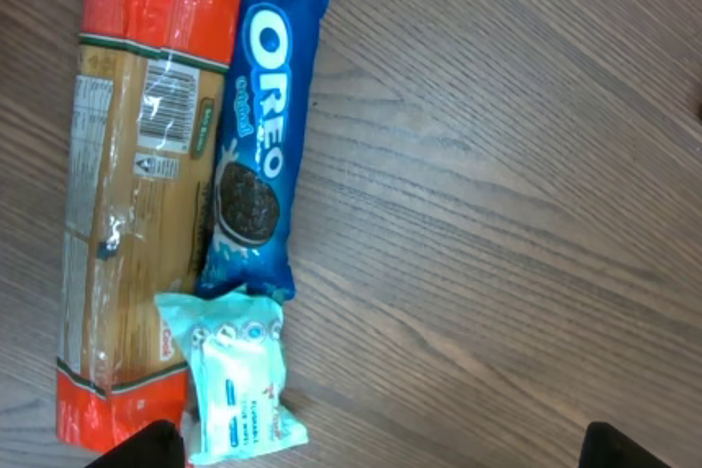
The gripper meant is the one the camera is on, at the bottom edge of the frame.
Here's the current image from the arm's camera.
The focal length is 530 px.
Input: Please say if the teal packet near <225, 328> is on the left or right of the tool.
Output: Aligning the TCP with the teal packet near <225, 328> requires a shift to the left.
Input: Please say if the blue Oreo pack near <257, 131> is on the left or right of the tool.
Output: Aligning the TCP with the blue Oreo pack near <257, 131> requires a shift to the left.
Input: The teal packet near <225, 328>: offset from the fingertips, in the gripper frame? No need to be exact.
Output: In the end effector's own frame, reaching the teal packet near <225, 328> takes a move of 0.08m left, 0.09m down and 0.18m forward.
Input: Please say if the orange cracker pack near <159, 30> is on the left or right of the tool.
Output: Aligning the TCP with the orange cracker pack near <159, 30> requires a shift to the left.
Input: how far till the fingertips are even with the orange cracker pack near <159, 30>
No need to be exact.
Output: In the pointing direction, the distance still to close between the jaws and the orange cracker pack near <159, 30> is 0.21m.
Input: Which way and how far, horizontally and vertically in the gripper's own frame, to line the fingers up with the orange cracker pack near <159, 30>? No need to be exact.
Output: To line the gripper up with the orange cracker pack near <159, 30> in its own frame, it should move 0.10m left and 0.06m up.
